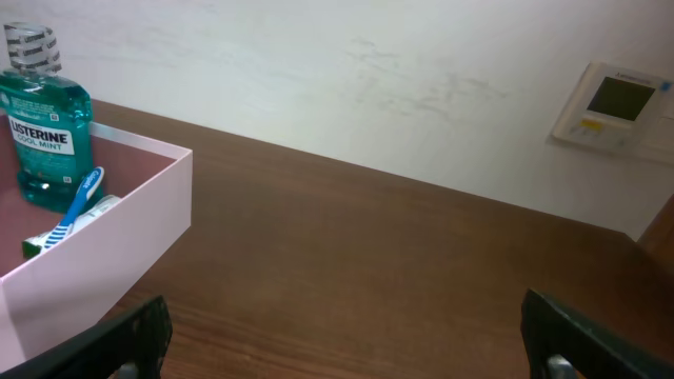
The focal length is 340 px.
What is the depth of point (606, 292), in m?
0.452
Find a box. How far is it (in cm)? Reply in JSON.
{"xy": [61, 287], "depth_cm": 21.5}
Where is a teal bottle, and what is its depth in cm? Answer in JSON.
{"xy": [45, 101], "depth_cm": 29.2}
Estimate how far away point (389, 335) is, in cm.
30.8
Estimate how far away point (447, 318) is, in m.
0.341
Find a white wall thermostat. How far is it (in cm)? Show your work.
Location: (616, 117)
Edges: (612, 151), (632, 71)
Size in pixels = √((632 - 612)² + (151 - 71)²) = 82 px
Real size ≈ 12.8 cm
Depth = focal length × real size / size in pixels = 340 × 12.8 / 82 = 53.1 cm
